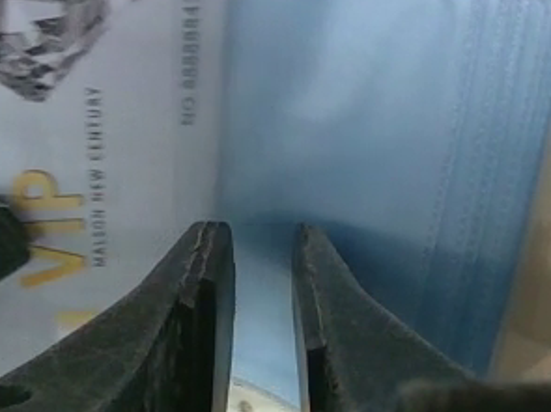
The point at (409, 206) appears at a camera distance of 5.3 inches.
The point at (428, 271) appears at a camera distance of 5.5 inches.
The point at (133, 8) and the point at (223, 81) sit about 0.8 inches from each other.
